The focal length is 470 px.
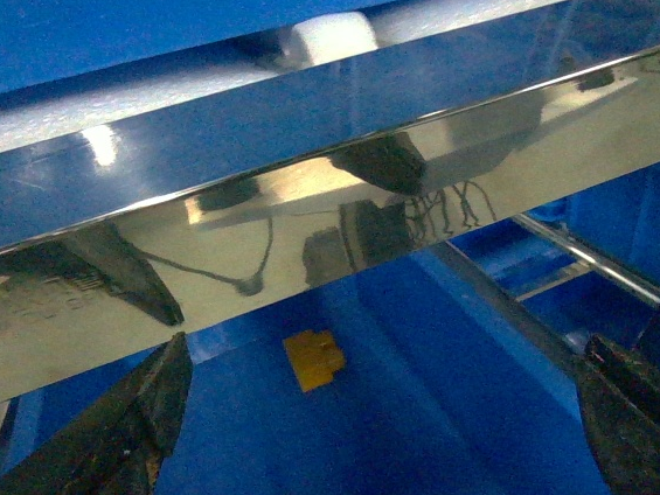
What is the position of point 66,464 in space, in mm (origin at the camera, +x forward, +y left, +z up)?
(67, 37, -31)

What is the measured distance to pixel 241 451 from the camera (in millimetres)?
492

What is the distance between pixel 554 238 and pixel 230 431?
1.872 feet

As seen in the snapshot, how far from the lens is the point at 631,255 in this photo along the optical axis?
1.994ft

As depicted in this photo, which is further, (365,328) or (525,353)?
(365,328)

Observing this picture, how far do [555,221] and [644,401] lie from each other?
74.4 centimetres

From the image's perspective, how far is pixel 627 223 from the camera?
0.597 meters

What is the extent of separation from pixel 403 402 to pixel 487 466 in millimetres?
110

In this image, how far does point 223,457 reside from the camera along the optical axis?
491 mm

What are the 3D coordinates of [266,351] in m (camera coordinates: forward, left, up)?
(0.605, 0.081, -0.134)

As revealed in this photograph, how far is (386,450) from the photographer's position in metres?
0.464

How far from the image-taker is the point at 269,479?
0.462 meters

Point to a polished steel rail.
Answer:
(305, 213)

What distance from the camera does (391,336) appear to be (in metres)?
0.565

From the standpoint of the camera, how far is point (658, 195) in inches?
21.12

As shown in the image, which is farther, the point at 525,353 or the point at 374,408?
the point at 374,408

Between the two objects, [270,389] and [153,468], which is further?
[270,389]

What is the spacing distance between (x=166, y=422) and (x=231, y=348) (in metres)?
0.547
